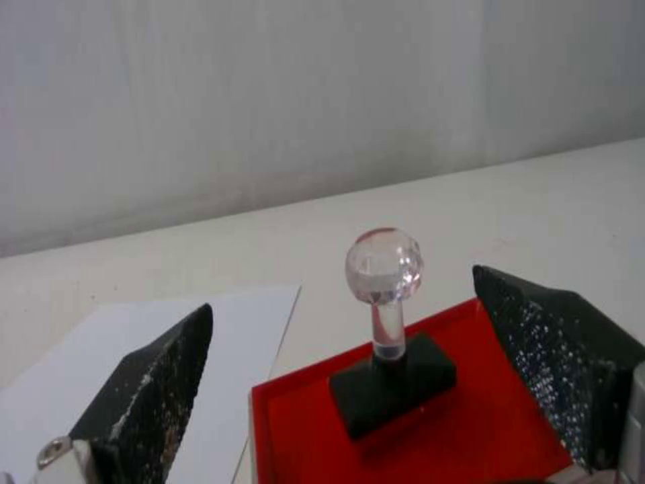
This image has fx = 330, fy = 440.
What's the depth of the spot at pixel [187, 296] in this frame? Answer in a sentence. It's 33.7 centimeters away.
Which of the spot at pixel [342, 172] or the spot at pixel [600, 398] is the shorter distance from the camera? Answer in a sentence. The spot at pixel [600, 398] is closest.
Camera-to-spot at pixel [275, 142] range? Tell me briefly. Roughly 47.1 centimeters from the viewpoint.
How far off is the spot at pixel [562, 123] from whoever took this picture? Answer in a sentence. It's 43.8 centimeters away.
